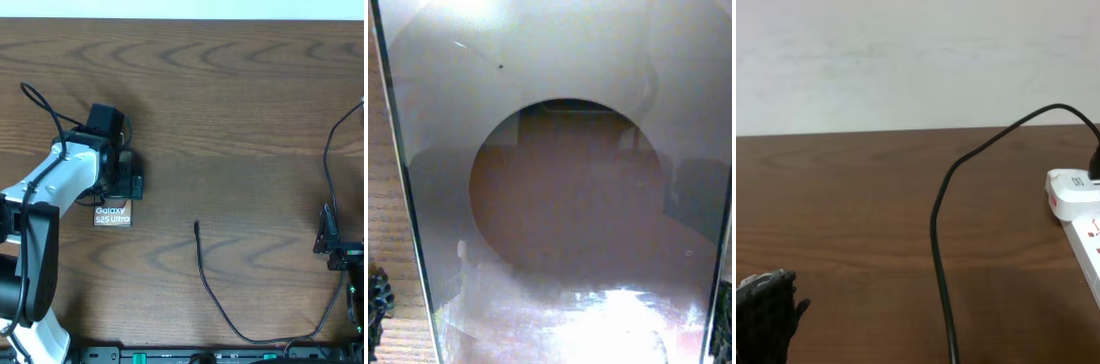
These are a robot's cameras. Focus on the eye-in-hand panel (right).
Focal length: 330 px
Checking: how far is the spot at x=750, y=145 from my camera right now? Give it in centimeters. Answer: Approximately 64.9 cm.
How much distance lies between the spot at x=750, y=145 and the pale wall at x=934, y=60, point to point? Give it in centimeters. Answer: Approximately 38.0 cm.
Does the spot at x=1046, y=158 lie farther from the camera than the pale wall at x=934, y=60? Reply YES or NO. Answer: NO.
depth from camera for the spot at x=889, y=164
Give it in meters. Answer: Approximately 0.517 m.
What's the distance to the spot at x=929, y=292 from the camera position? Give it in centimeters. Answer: Approximately 29.7 cm.
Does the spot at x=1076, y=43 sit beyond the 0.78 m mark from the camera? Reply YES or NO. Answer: NO.
